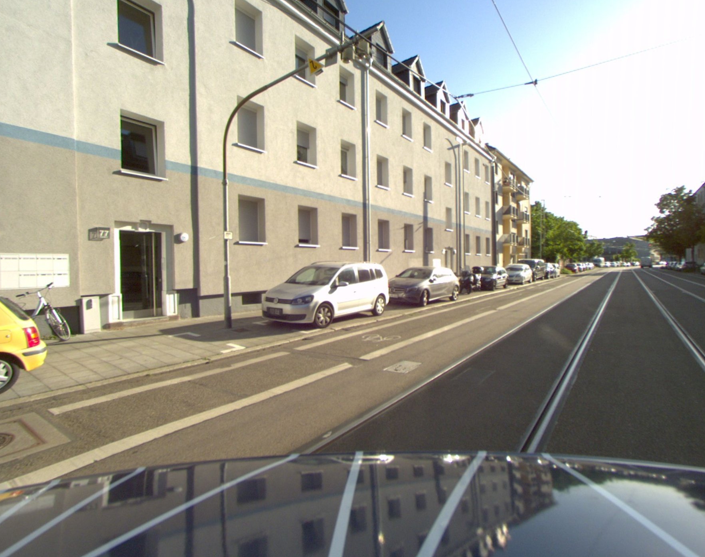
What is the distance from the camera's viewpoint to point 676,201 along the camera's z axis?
6249cm

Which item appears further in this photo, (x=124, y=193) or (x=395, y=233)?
(x=395, y=233)

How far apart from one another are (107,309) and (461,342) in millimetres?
8192

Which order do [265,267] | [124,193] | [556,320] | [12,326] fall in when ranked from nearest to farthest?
[12,326] < [124,193] < [556,320] < [265,267]

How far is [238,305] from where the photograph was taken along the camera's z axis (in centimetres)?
1134

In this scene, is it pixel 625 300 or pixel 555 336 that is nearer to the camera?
pixel 555 336

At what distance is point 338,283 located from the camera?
9.72m

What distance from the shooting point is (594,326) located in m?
9.40

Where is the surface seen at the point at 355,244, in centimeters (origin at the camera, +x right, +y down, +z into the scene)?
(17, -158, 1679)

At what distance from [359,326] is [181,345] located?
14.6ft

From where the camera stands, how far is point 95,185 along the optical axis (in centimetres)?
830

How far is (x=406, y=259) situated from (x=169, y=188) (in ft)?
42.0

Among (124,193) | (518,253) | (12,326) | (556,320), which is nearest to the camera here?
(12,326)

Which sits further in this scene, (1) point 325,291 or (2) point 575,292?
(2) point 575,292

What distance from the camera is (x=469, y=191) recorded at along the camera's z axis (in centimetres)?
2724

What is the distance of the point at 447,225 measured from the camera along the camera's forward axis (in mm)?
24765

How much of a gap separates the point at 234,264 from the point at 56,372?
5.61 metres

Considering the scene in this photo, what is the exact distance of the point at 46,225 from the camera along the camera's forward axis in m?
7.58

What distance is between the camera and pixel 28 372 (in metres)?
4.84

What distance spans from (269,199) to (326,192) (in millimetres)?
2823

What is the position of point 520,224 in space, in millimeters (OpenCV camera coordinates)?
(19318, -6236, 41082)

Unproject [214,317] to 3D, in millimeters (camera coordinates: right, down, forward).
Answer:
(-3993, 1136, 10680)

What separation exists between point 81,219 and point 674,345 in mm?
12722
